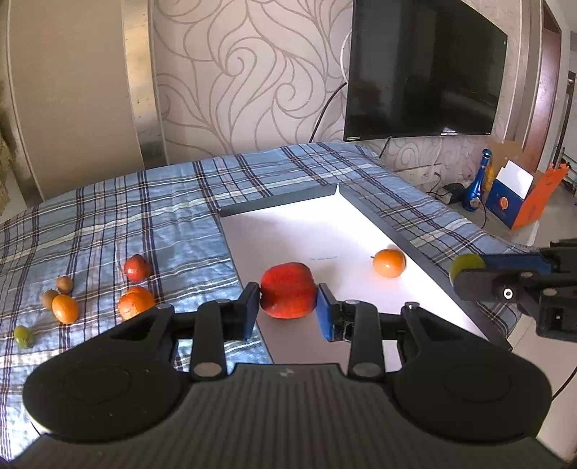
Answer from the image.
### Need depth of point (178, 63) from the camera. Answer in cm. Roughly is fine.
48 cm.

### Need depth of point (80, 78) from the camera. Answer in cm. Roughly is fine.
36 cm.

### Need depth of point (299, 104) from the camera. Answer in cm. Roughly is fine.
66 cm.

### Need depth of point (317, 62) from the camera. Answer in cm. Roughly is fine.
61 cm.

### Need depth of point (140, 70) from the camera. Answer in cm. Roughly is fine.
40 cm.

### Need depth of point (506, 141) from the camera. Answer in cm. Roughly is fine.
121 cm.

